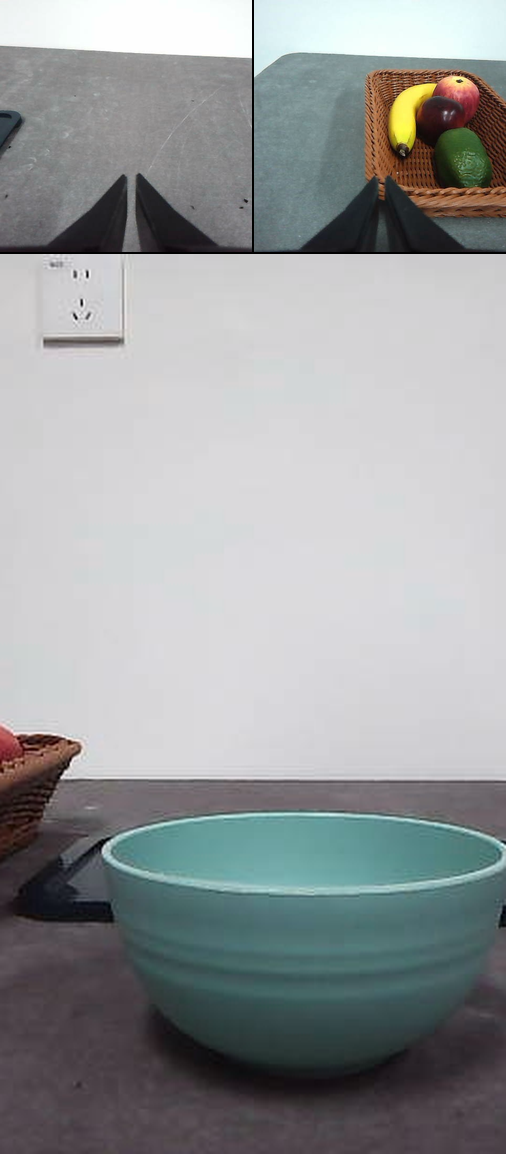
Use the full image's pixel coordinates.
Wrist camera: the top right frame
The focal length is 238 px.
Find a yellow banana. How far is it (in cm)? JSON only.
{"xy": [405, 114], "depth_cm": 31.8}
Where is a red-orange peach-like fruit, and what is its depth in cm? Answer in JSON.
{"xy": [457, 90], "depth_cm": 33.6}
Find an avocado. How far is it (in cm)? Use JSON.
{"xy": [463, 158], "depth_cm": 23.5}
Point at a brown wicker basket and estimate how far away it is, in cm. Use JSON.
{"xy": [382, 157], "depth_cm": 24.6}
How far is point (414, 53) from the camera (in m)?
0.71
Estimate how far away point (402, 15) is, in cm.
64.9
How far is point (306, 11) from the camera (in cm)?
64.3
